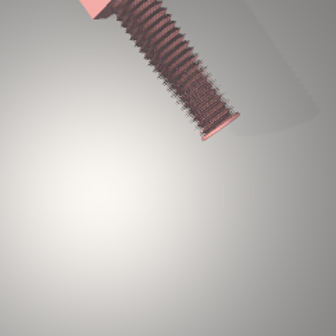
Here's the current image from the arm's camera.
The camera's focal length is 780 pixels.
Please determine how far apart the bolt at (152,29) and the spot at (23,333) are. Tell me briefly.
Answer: About 8 cm apart.
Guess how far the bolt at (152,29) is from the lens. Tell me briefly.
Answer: Estimated at 19 cm.
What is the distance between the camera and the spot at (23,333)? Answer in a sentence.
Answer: It's about 19 cm away.
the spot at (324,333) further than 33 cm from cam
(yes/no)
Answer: no
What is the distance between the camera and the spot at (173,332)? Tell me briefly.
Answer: About 20 cm.
